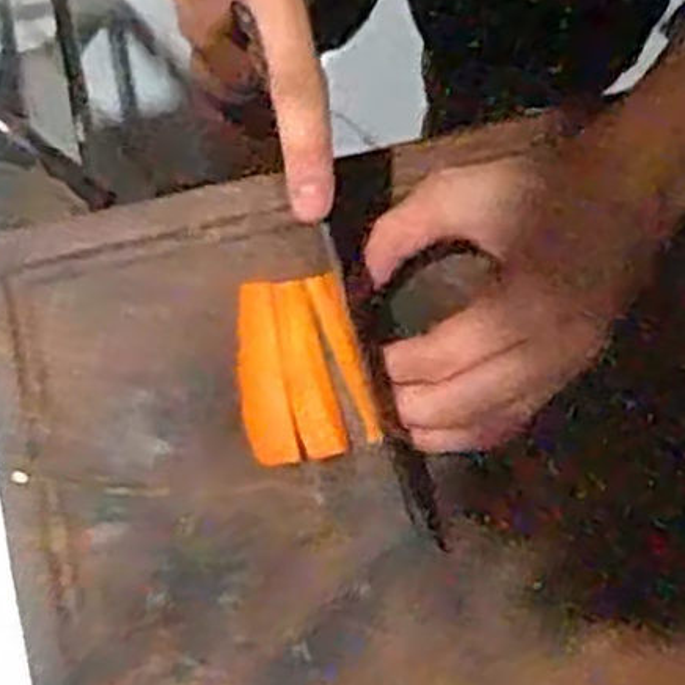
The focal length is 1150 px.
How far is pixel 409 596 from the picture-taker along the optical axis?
1.519 ft

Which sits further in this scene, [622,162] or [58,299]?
[58,299]

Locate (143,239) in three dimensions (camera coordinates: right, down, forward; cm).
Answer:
(-8.7, -4.5, 49.9)

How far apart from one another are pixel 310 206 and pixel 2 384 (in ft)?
0.563

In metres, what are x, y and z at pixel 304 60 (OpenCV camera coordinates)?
(-0.013, -0.095, 0.383)

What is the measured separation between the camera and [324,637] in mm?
461

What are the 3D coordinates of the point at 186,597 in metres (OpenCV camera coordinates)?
(-0.063, 0.102, 0.465)

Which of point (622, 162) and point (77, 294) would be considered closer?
point (622, 162)

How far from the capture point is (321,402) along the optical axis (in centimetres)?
47.0

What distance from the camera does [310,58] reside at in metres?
0.384

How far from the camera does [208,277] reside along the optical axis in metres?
0.497

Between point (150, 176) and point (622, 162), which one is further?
point (150, 176)

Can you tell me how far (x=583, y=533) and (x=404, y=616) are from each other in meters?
0.079

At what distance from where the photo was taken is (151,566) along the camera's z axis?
469mm

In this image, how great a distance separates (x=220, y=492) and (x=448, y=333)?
0.119 m

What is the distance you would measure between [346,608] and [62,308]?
174 mm

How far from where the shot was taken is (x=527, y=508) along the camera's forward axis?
18.26 inches

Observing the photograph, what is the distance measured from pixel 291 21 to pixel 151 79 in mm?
138

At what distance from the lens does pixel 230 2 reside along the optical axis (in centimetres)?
39.3

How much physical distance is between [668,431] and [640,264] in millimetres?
69

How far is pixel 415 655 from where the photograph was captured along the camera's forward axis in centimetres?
46.1
